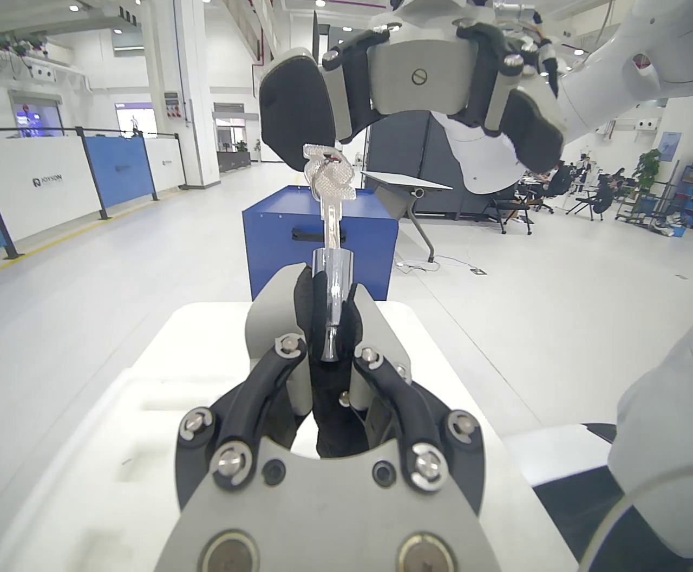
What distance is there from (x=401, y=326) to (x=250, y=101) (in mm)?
7858

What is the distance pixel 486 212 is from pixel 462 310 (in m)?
3.420

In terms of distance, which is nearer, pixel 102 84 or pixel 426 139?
pixel 426 139

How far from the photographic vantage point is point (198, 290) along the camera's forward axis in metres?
1.954

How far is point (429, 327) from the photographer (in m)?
1.704

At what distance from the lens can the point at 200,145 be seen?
5261mm

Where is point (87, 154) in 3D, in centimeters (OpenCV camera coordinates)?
(-325.6, -182.2, 322.1)

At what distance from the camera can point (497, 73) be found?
0.111 metres

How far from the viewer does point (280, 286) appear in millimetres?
108

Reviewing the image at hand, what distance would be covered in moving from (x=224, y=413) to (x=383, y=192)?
3.180 metres

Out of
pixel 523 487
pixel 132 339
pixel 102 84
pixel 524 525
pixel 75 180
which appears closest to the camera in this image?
pixel 524 525

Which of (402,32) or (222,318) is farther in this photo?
(222,318)

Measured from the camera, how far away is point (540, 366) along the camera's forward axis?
140.9 cm

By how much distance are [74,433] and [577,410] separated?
1.767 meters

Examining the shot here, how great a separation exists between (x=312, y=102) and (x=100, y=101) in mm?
7015

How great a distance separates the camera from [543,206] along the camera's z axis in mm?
5336

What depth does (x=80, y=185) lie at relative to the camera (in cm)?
316.3

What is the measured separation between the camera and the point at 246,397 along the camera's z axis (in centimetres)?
7.3

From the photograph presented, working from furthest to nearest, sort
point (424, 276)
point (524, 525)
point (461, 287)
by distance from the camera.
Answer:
point (424, 276) > point (461, 287) > point (524, 525)

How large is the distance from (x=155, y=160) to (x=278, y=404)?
6.136 m

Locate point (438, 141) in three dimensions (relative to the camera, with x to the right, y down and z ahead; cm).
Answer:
(153.8, -214.2, 362.7)

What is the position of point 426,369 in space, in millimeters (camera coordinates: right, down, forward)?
(182, 151, 493)
